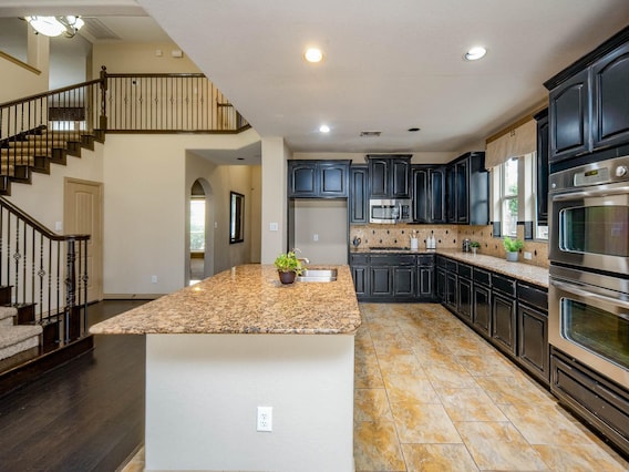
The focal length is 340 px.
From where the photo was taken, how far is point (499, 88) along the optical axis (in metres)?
3.23

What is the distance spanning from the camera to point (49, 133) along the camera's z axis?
534 centimetres

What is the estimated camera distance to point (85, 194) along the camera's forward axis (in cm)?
531

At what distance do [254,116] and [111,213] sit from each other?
11.2 feet

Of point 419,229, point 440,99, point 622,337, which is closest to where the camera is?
point 622,337

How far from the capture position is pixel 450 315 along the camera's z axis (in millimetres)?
4867

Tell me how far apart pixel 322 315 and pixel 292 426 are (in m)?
0.58

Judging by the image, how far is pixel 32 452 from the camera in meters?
1.87

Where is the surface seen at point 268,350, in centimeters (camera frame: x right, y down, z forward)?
(-23, 56, 166)

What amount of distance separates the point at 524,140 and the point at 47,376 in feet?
17.4

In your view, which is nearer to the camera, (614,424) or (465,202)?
(614,424)

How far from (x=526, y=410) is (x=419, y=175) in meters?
3.98

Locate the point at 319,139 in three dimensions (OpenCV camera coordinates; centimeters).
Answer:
(7, -144, 507)

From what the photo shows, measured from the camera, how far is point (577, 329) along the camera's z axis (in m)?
2.30

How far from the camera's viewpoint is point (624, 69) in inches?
75.6

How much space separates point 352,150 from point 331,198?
3.08 ft

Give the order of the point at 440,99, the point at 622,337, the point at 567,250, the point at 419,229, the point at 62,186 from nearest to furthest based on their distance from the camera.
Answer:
the point at 622,337 → the point at 567,250 → the point at 440,99 → the point at 62,186 → the point at 419,229

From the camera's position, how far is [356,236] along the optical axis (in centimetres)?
607

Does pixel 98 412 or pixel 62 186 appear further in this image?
pixel 62 186

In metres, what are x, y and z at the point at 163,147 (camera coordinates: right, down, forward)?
(-2.59, -1.51, 5.72)

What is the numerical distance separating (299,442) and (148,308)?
0.99 m

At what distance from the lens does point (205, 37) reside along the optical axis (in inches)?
89.9

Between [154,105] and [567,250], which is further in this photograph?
[154,105]
